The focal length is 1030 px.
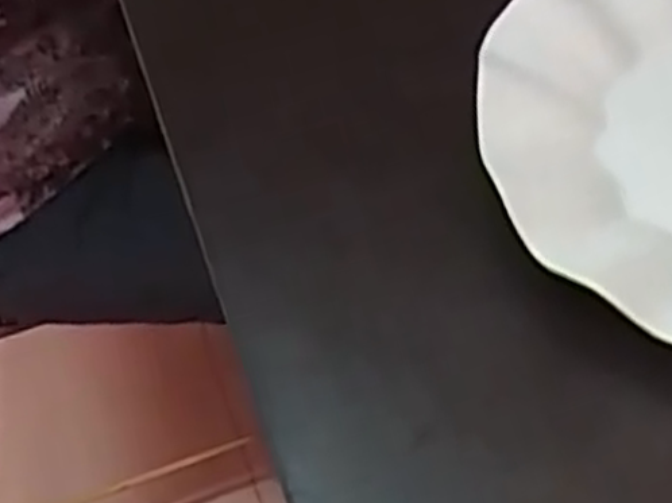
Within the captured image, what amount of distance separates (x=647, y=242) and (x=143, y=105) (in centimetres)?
50.6

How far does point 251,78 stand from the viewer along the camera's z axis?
42.1 cm

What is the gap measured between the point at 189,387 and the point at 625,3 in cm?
86.4

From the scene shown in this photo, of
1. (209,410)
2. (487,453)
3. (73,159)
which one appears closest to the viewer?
(487,453)

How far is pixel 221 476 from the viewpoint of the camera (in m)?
1.046

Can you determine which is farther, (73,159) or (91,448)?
(91,448)

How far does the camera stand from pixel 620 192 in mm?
346

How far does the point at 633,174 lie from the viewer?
35.0cm

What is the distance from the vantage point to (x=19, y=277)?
0.772 metres

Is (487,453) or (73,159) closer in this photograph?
(487,453)

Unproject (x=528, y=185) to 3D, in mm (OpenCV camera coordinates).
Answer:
(64, -22, 338)

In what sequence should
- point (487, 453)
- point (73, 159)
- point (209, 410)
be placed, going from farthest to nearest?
point (209, 410) > point (73, 159) > point (487, 453)

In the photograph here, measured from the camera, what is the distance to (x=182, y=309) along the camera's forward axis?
768 millimetres

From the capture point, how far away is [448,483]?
1.016ft

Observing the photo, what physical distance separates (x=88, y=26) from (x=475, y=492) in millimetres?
519

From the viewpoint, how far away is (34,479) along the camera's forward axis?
1196 mm

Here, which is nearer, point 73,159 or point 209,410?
point 73,159

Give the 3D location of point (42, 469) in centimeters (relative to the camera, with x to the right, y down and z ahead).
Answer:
(-32.0, 24.1, 119.6)

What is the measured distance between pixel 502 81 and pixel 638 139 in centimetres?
5.3

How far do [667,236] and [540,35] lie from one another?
3.52 inches

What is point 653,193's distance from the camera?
34.4 cm

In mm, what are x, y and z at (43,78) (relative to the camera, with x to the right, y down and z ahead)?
(-197, -118, 730)

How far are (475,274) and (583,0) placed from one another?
11.1cm
